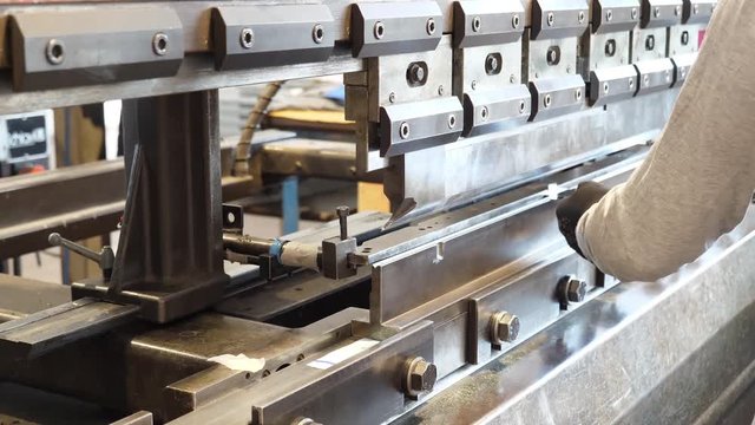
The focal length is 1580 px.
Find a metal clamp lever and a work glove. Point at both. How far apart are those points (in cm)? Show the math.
Metal clamp lever: at (87, 253), depth ≈ 221.0 cm
Work glove: at (577, 210), depth ≈ 237.0 cm
Gap across the image ≈ 70.9 cm
Depth gap = 237.0 - 221.0 = 16.0 cm
Distance = √(gap across the image² + depth gap²) = √(70.9² + 16.0²) = 72.7 cm
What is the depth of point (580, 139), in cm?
267.8
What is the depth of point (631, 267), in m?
2.22
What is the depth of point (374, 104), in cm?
213.2
